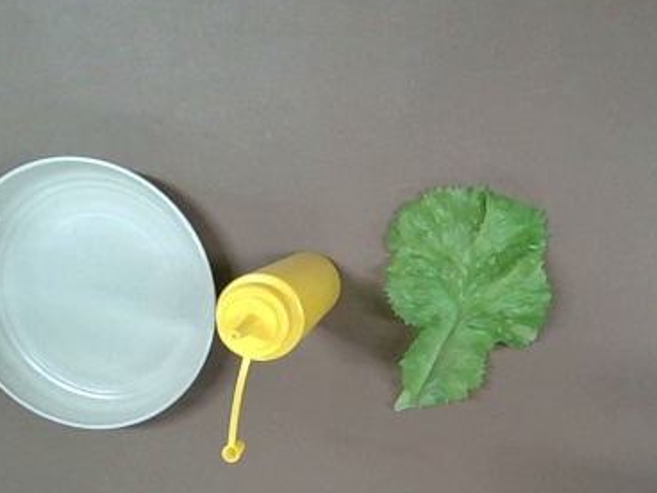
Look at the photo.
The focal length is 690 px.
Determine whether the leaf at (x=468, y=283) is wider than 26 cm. Nope.
